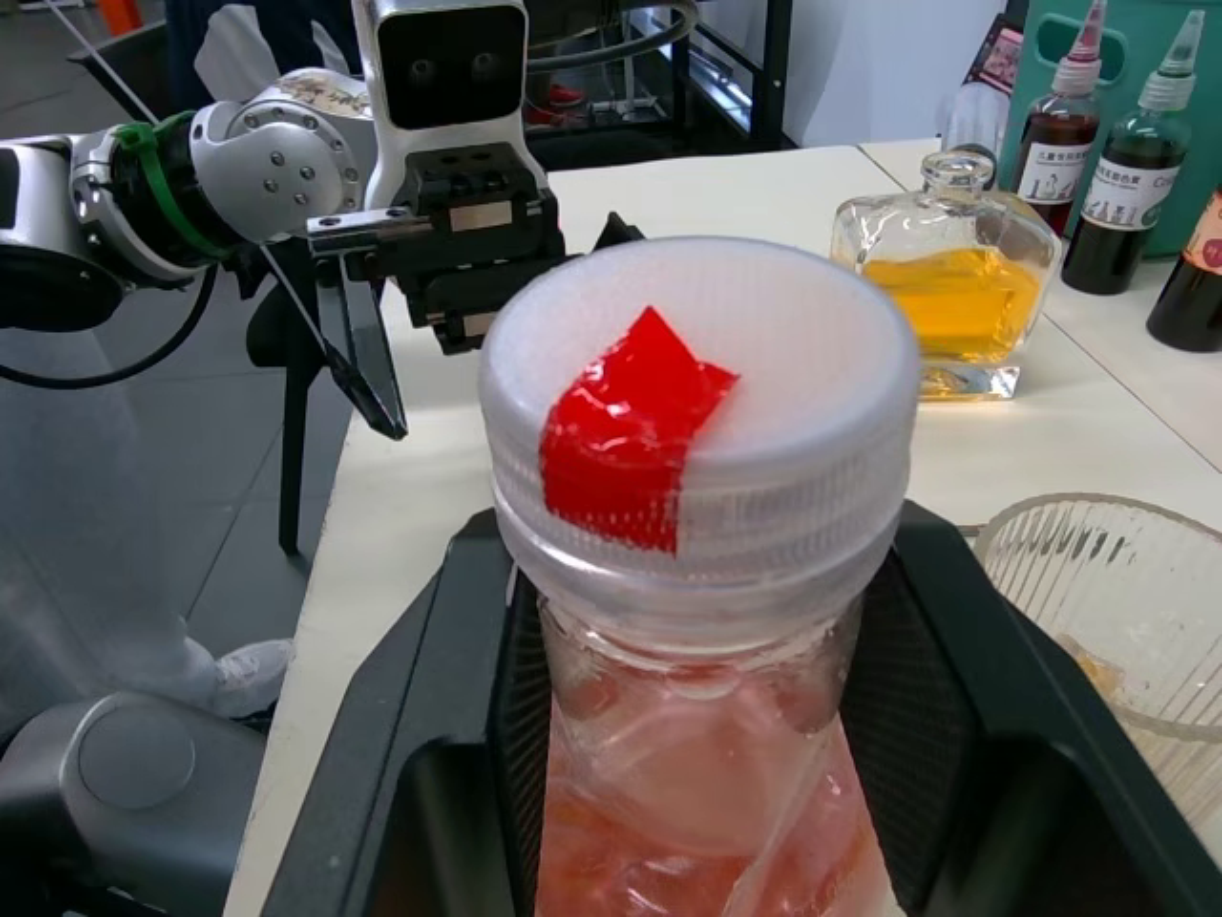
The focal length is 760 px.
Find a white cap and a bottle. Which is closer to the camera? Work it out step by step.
White cap: at (795, 472), depth: about 5.4 cm
Bottle: at (1148, 142), depth: about 39.5 cm
Depths: 5.4 < 39.5
Closer to the camera: white cap
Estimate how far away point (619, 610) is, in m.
0.061
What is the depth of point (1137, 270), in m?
0.466
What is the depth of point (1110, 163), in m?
0.410
